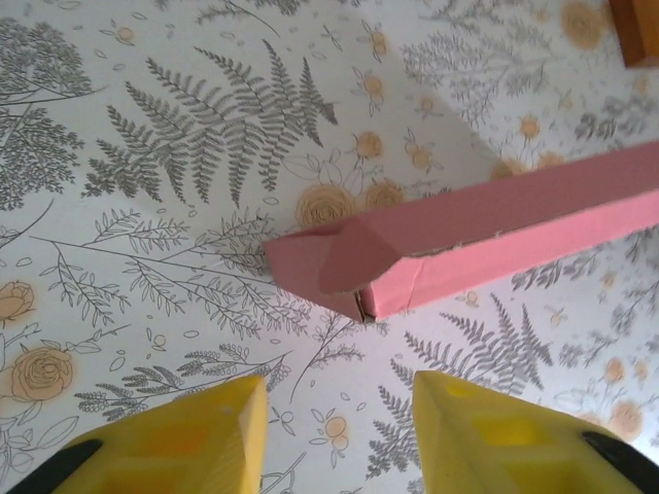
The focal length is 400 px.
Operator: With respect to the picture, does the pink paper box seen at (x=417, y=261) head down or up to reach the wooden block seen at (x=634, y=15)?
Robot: up
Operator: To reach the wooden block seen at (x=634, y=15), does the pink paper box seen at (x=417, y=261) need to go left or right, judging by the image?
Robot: right
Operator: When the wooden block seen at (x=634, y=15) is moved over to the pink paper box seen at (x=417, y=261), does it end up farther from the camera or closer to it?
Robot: closer
